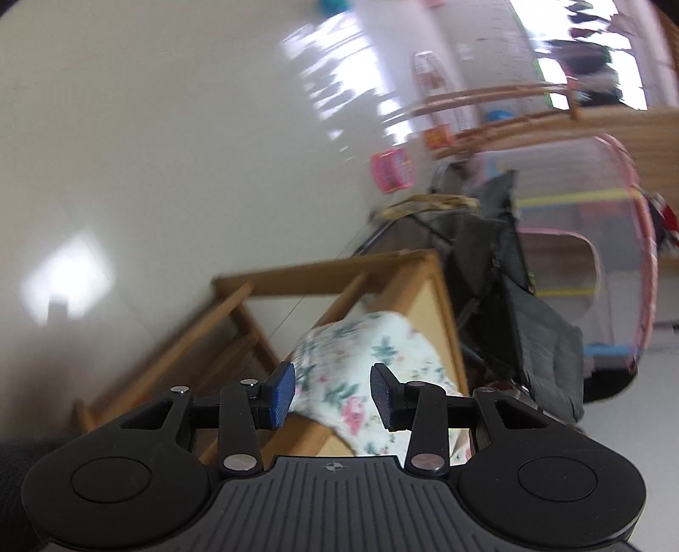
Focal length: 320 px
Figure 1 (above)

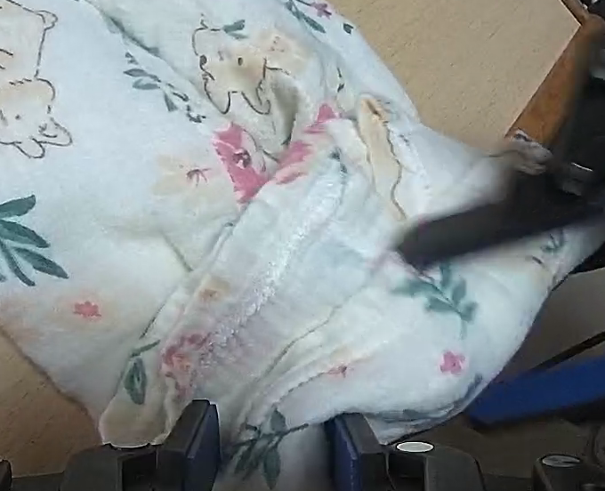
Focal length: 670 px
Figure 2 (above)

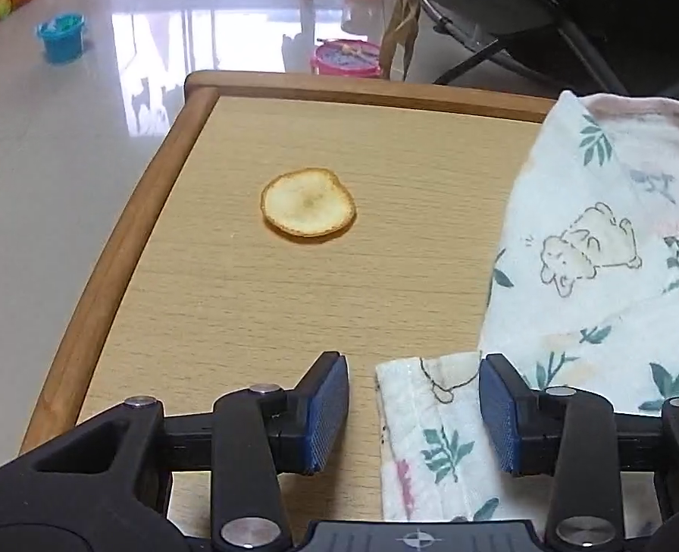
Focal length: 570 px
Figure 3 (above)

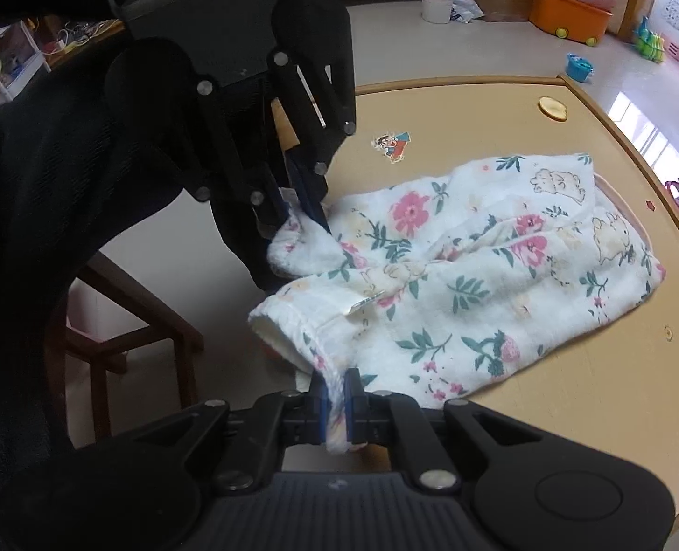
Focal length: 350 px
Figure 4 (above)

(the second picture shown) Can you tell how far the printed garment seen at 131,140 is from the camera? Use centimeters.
13.5
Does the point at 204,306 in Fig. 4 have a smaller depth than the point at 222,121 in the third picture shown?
No.
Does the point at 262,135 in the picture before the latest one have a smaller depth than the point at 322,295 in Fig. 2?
No.
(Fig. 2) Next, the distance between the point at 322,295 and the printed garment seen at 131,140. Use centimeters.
5.1
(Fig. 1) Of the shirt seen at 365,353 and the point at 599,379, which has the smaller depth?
shirt seen at 365,353
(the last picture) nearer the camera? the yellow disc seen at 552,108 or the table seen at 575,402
table
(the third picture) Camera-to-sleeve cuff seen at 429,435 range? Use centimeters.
15.8
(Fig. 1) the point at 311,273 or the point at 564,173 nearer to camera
point at 311,273
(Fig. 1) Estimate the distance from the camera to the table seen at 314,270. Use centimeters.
42.1
